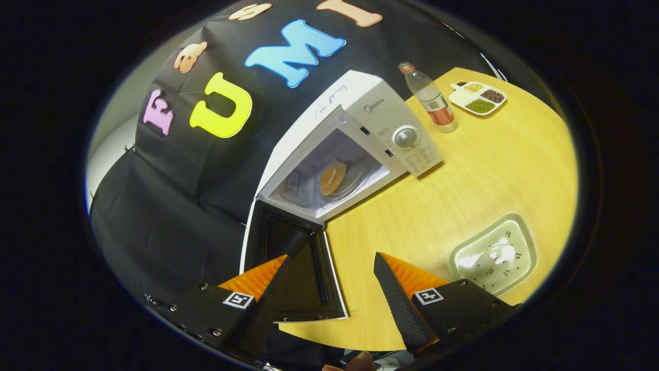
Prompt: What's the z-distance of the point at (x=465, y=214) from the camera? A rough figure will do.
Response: Maybe 22 centimeters.

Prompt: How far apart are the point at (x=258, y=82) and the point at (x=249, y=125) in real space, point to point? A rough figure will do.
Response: Estimated: 21 centimeters.

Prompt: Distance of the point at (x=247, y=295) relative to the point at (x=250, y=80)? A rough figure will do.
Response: Straight line: 70 centimeters.

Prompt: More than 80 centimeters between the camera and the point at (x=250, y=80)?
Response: no

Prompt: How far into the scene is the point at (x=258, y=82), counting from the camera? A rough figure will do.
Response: Approximately 45 centimeters.

